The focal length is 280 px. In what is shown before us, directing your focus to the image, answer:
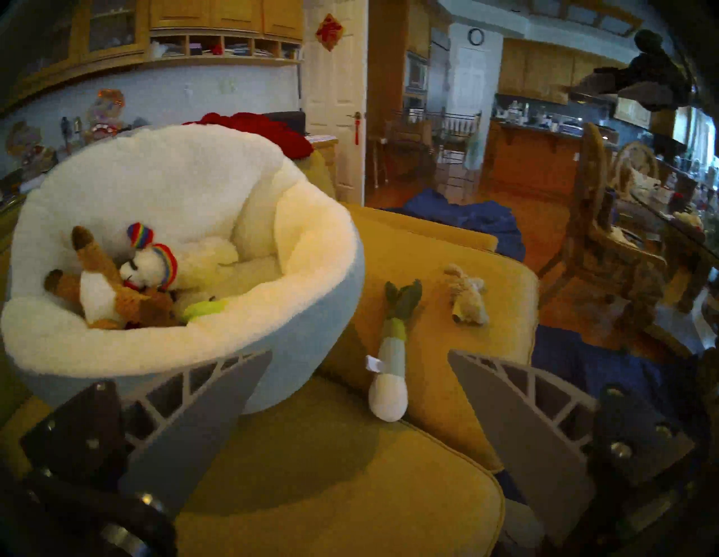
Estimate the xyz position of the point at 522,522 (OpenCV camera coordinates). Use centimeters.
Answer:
(46.9, 70.1, 62.1)

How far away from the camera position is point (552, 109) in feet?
13.722

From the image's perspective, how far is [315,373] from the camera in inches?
17.70

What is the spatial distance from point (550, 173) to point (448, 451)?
4.094m

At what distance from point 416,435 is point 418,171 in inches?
155.20

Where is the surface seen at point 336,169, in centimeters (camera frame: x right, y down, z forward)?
(-23.2, -114.2, 276.7)

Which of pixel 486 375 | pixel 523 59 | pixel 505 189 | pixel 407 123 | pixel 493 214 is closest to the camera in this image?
pixel 486 375

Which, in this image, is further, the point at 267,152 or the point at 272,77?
the point at 272,77

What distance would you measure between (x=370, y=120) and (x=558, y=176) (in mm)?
2563

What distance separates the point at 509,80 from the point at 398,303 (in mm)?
5888

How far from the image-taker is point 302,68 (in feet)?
7.847

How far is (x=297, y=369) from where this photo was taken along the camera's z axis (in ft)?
0.827

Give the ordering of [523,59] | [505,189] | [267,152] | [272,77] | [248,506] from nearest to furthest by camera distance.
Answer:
1. [248,506]
2. [267,152]
3. [272,77]
4. [505,189]
5. [523,59]

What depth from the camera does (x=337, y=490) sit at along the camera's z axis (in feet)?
0.871

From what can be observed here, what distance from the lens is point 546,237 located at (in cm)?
248.8

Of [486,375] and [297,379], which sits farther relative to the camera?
[297,379]

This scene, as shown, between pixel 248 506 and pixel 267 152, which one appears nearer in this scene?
pixel 248 506

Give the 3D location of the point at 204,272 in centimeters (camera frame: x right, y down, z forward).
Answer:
(-22.0, -1.0, 37.1)

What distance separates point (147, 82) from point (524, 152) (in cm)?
405.6

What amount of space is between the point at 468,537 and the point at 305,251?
0.373 meters

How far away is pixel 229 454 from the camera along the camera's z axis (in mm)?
287

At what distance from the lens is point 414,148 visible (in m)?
3.226

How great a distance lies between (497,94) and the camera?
4492mm
